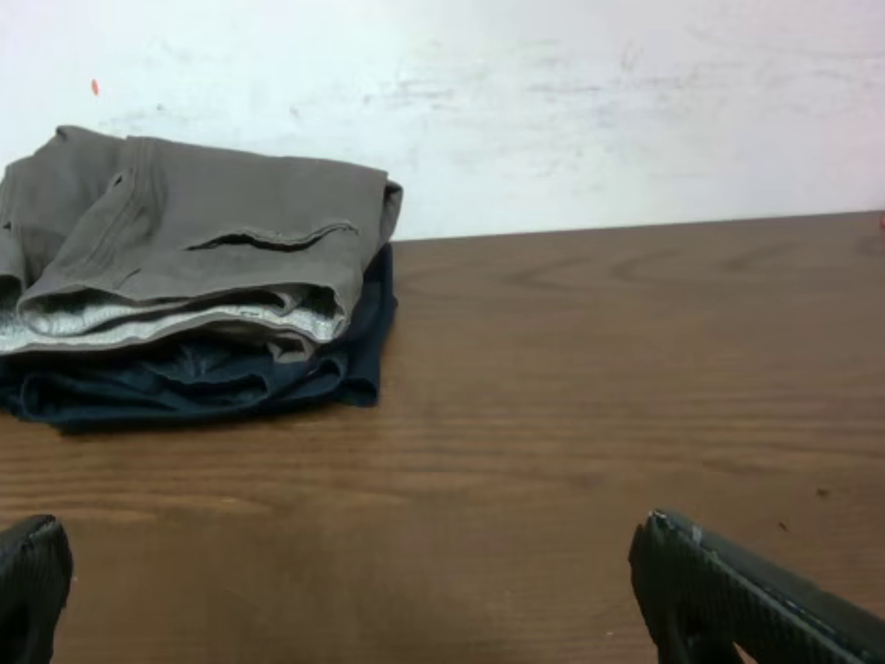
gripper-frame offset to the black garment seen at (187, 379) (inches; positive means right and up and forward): (-3.8, -4.2, 9.1)
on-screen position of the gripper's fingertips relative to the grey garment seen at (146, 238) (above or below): below
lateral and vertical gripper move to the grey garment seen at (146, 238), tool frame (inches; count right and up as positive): (-5.7, -2.1)
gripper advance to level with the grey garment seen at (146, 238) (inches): 13.2
